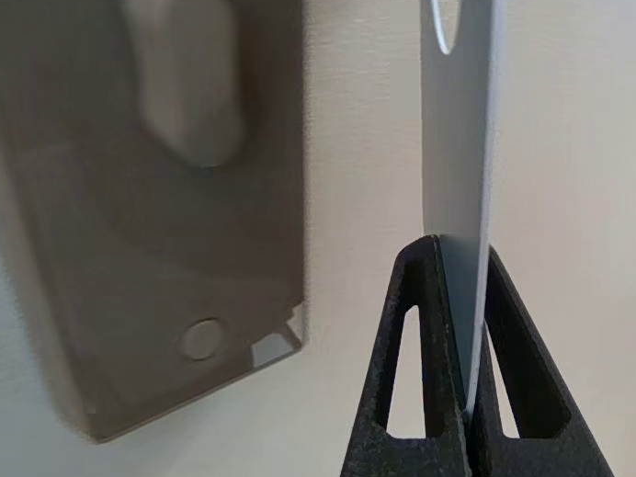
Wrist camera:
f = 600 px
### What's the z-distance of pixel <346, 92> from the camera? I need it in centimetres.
21.0cm.

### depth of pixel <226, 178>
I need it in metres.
0.189m.

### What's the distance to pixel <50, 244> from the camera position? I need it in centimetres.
16.8cm.

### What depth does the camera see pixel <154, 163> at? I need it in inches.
6.8in.

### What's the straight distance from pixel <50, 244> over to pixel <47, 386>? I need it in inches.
2.1in.

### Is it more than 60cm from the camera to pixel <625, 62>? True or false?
False.

